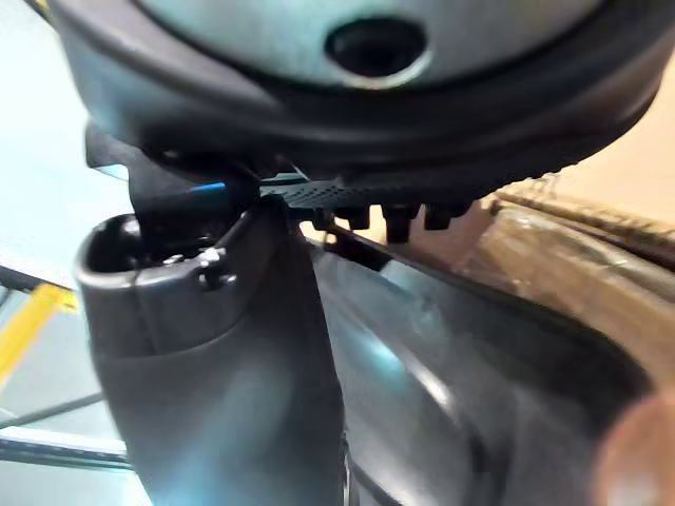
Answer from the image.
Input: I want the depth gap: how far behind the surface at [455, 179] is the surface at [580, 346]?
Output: about 4.7 cm
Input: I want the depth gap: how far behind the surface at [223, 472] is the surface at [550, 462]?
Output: about 4.3 cm
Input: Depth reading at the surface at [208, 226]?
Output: about 5.9 cm
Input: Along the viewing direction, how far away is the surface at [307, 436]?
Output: about 7.3 cm
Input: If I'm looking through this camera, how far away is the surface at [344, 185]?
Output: about 7.3 cm
